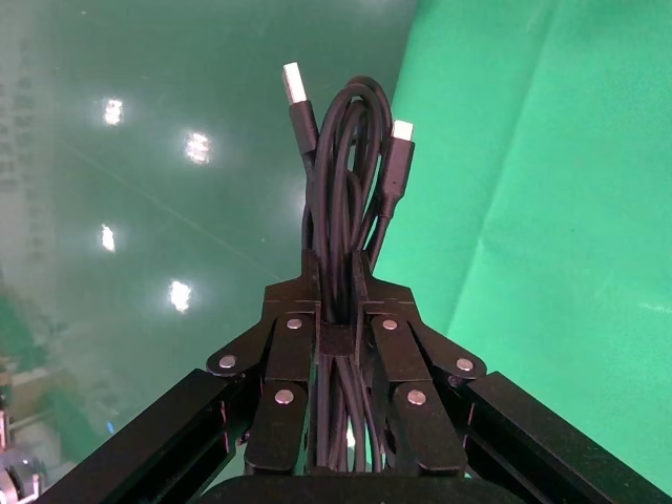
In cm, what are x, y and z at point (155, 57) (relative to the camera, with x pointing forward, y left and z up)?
(54.0, 21.8, 23.5)

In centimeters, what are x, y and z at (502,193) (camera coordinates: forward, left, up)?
(37.1, -13.1, 4.6)

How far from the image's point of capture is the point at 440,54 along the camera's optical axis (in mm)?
374

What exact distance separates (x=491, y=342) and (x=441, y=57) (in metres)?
0.243

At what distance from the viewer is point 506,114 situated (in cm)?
35.6

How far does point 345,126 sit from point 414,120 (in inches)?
10.41

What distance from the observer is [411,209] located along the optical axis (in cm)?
42.0

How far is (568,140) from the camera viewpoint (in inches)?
13.25

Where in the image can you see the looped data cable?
(345, 179)

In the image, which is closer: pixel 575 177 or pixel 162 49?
pixel 575 177

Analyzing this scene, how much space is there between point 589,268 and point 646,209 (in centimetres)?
5.4

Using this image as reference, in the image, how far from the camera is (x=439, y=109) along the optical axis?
1.262ft

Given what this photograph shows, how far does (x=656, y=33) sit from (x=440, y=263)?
0.711 feet

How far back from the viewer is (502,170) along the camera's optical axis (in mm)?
367

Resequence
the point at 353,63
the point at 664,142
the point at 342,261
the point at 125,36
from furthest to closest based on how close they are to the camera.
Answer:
1. the point at 125,36
2. the point at 353,63
3. the point at 664,142
4. the point at 342,261

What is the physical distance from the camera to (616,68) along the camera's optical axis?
312mm

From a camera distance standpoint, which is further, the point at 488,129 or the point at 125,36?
the point at 125,36

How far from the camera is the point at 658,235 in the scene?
12.58 inches
